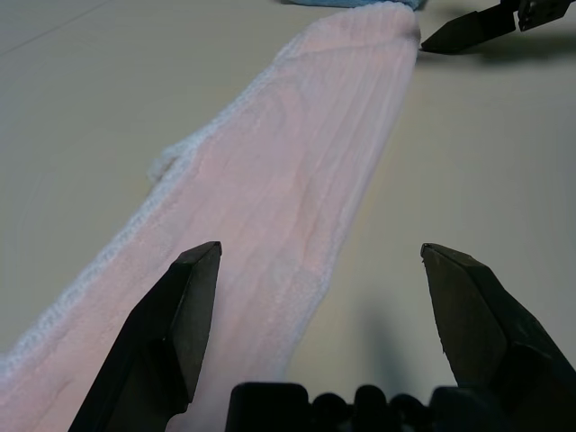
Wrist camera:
Q: Assess if the spot at (133, 157) is at a larger distance from the camera than the spot at (286, 56). Answer yes or no.
A: No
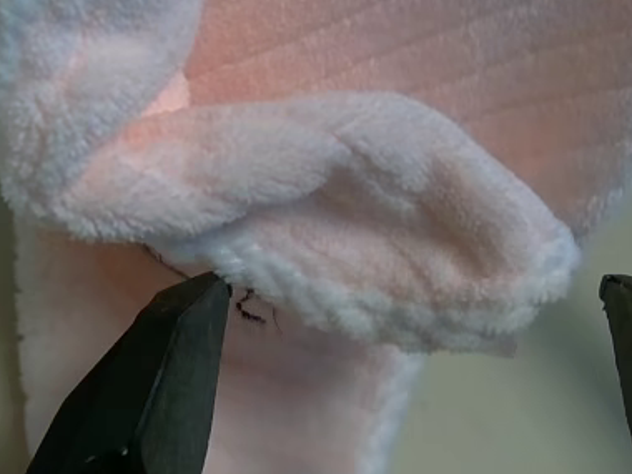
Q: Assess if the spot at (93, 468) is at a larger distance from the camera than the spot at (431, 448). Answer yes or no.
A: No
